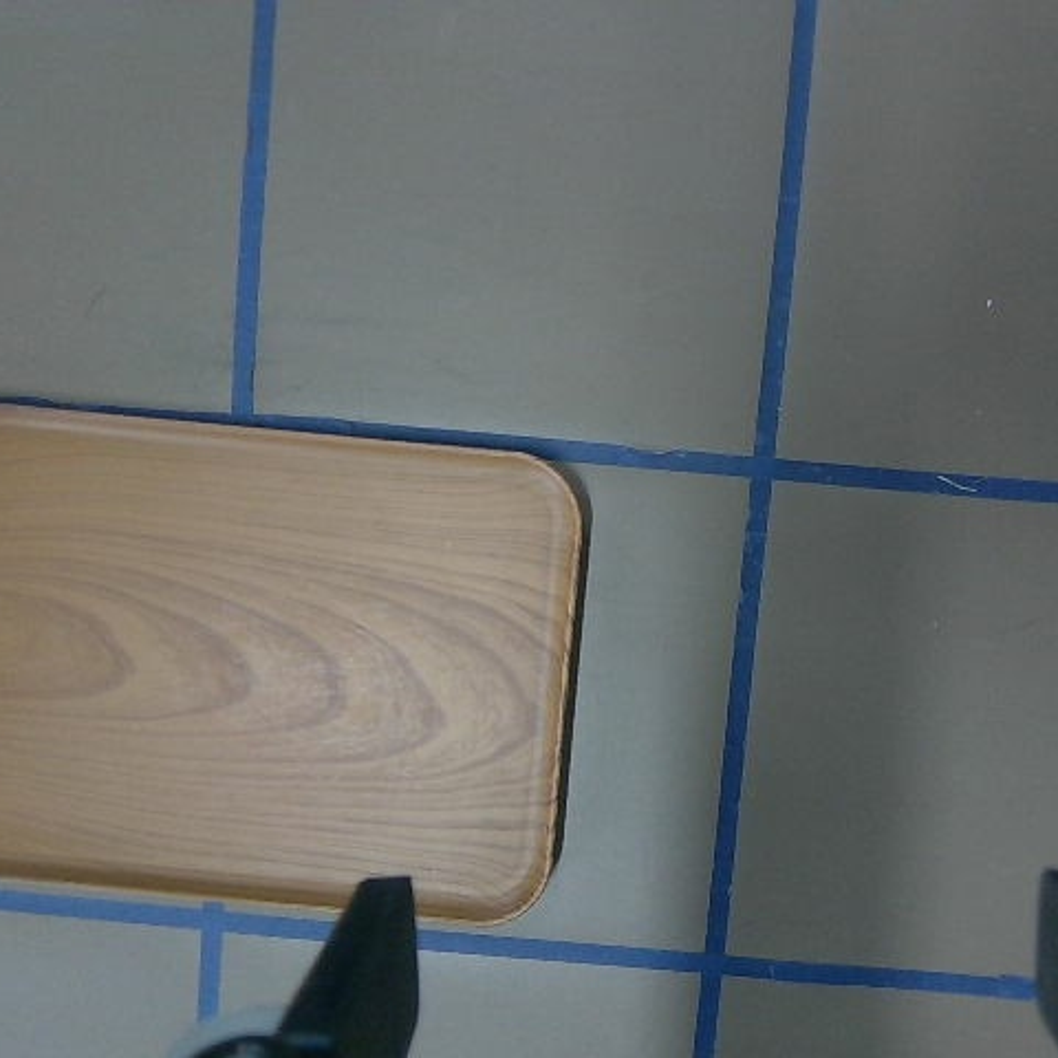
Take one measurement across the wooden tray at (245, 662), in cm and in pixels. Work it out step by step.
Actual span ≈ 22.5 cm
Opposite edges: (217, 896), (261, 431)
Span in the image = √((261 - 217)² + (896 - 431)²) = 467 px
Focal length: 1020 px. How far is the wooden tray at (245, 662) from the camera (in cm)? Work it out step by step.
Distance from the camera = focal length · actual span / span in the image = 1020 · 22.5 / 467 = 49.1 cm
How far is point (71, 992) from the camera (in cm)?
49.9
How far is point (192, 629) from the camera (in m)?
0.484
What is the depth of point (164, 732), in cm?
48.8
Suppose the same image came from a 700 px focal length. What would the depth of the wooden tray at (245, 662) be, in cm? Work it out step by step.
Distance from the camera = focal length · actual span / span in the image = 700 · 22.5 / 467 = 33.7 cm
